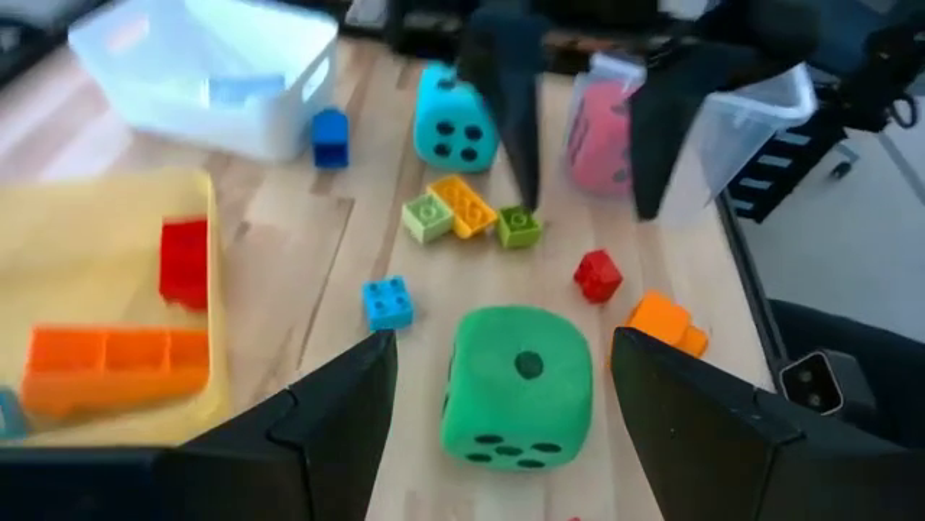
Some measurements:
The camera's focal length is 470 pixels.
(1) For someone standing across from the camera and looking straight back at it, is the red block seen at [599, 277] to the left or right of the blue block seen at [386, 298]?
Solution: left
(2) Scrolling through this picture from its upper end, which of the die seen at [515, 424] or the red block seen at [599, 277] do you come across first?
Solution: the red block
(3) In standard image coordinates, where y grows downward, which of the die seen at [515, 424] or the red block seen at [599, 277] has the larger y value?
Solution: the die
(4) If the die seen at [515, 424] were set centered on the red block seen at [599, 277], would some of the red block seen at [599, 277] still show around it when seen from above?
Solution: no
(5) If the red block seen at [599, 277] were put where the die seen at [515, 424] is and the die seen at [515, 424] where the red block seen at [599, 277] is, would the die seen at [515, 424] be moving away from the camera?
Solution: yes
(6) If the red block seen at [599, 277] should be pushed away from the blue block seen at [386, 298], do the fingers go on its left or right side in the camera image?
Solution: left
